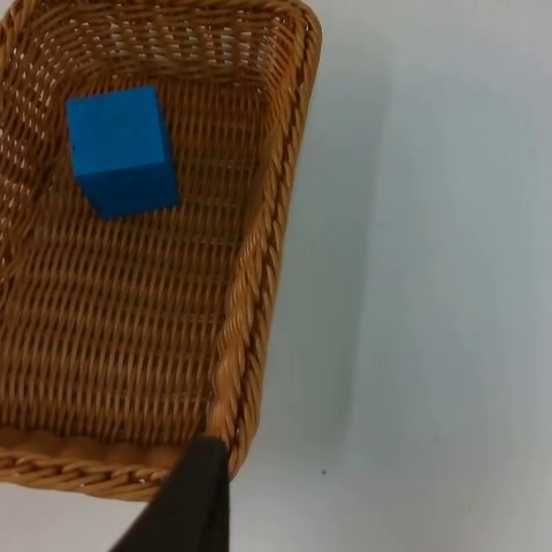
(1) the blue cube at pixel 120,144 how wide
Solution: 54 millimeters
